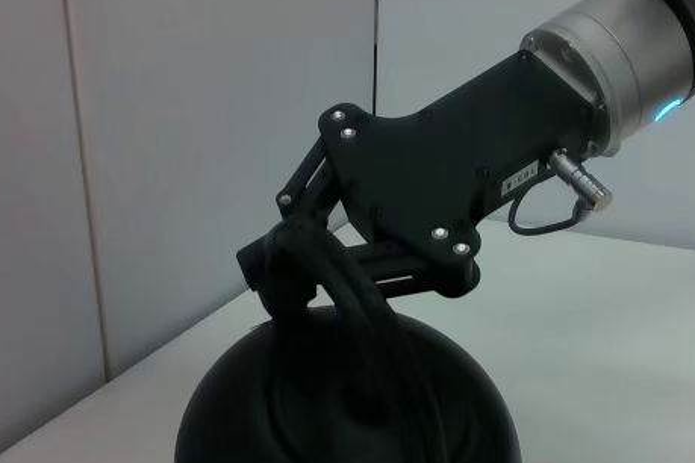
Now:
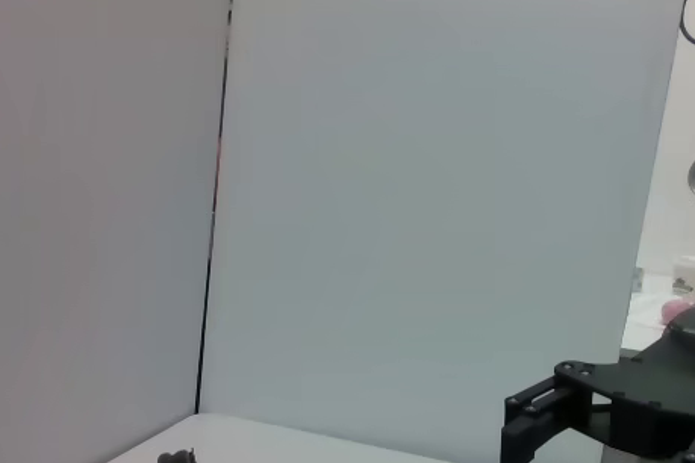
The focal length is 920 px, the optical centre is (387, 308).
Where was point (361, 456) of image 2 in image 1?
[542, 240]
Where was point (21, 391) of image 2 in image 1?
[217, 188]
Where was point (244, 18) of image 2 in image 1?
out of view
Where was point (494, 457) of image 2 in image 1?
[683, 235]
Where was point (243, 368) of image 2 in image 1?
hidden
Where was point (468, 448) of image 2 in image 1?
[655, 227]
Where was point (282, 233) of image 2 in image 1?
[449, 10]
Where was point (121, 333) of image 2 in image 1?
[300, 128]
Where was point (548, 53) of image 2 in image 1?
out of view
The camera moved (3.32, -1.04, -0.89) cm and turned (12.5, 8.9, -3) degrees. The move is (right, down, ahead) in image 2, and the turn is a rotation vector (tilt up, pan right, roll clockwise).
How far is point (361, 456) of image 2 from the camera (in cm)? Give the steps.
Match in image 1: (542, 240)
Lens distortion: small
With the camera's turn undone = (542, 240) rotated by (-12.5, -8.9, 3) degrees = (396, 446)
Parallax in x = 396 - 361 = 35 px
Pixels from centre = 396 - 387 = 9 px
Depth = (focal length * move right - pixels from centre * move ahead) / parallax = (920 * 3.32 - 9 * (-0.89)) / 35 = (3054.4 - (-8.01)) / 35 = 3062.41 / 35 = 87.5 cm
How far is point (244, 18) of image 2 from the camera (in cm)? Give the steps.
Match in image 1: out of view, so can't triangulate
Depth by eye ≈ 84.4 cm
